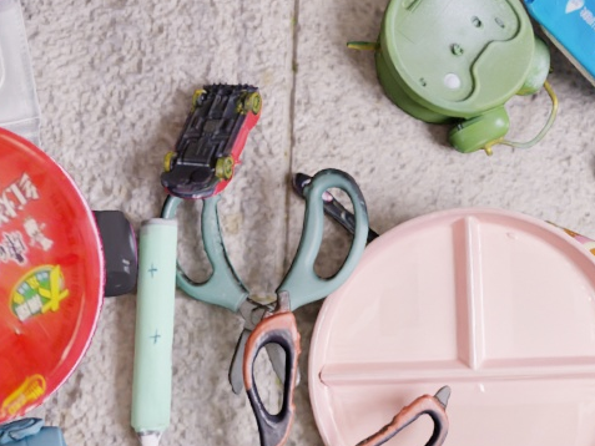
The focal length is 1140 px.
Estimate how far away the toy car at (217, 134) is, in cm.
80.5
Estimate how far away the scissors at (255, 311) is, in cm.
79.0
